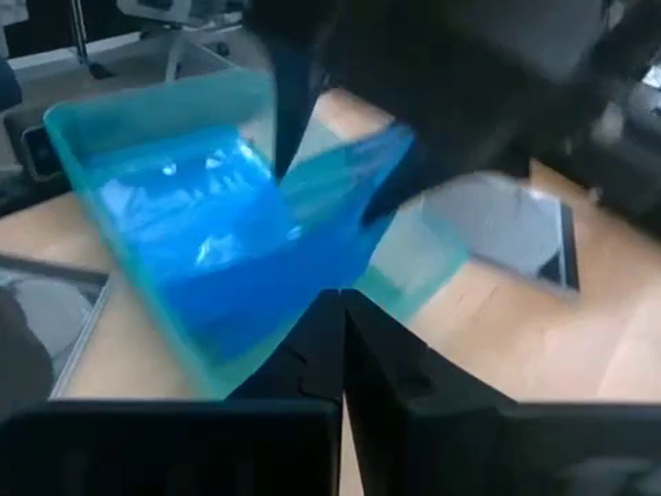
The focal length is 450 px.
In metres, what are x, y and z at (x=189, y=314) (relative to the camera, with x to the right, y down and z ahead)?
(-0.087, 0.041, 0.269)

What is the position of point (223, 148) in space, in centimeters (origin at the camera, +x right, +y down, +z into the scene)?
(-9.6, -8.9, 39.2)

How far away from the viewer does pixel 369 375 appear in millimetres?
76

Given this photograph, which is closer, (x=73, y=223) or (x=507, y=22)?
(x=507, y=22)

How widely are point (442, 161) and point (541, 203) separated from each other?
1.087 feet

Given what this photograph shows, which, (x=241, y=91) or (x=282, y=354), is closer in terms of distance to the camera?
(x=282, y=354)

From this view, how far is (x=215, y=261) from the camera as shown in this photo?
0.312 meters

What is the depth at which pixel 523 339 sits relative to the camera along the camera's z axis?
0.339 meters

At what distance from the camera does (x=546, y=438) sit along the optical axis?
35 millimetres

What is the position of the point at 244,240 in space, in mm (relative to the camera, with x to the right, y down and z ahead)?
(-65, -6, 329)

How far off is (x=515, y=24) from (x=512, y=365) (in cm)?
27.6

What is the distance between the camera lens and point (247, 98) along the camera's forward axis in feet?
1.295

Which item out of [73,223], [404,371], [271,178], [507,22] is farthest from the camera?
[271,178]

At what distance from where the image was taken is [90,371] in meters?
0.247

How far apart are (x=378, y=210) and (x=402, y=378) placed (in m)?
0.152

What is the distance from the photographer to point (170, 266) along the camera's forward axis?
29.8 cm

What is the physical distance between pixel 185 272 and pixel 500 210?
30.0cm

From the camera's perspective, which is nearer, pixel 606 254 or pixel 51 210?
pixel 51 210

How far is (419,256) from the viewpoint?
0.341 metres

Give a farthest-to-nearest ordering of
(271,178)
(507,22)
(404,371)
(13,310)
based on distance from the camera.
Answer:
(271,178) > (13,310) > (507,22) > (404,371)

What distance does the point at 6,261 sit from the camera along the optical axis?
0.279 metres

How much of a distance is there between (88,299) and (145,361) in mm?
59

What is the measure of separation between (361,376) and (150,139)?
338 mm
